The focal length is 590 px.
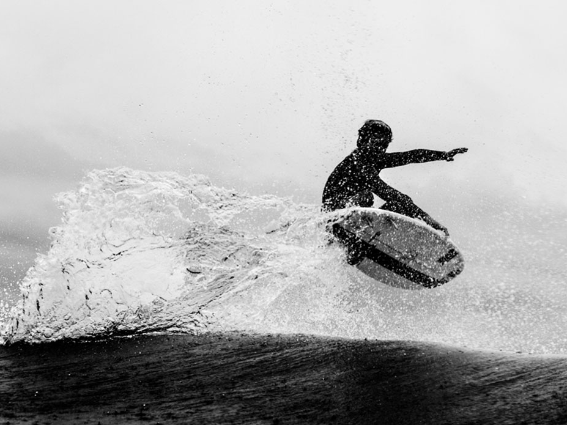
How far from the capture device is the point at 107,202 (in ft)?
29.9

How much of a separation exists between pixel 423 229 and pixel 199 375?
4800 millimetres

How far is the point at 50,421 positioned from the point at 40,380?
138cm

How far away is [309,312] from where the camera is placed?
9.14 meters

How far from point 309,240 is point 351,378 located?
3.97m

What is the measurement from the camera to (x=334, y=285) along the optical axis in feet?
30.5

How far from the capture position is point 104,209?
9054mm

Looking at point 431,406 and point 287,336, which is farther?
point 287,336

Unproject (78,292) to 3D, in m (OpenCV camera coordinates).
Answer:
(-2.86, 1.12, 8.35)

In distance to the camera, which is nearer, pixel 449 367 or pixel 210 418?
pixel 210 418

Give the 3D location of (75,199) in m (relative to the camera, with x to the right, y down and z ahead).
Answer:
(-3.15, -0.20, 9.05)

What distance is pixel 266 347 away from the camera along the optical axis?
6.53 m

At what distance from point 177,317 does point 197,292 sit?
56cm

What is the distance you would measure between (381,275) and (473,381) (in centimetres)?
470

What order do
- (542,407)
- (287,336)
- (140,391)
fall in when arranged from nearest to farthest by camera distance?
(542,407), (140,391), (287,336)

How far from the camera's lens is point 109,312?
27.4 ft

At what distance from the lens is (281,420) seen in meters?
4.40

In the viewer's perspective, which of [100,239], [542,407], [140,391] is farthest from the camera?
[100,239]

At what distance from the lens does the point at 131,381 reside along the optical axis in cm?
575

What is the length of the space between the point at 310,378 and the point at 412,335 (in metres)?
4.54

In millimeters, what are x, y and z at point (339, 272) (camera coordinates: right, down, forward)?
(899, 958, 9380)

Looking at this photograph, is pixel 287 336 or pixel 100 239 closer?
pixel 287 336

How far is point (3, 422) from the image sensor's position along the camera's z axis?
15.8 feet
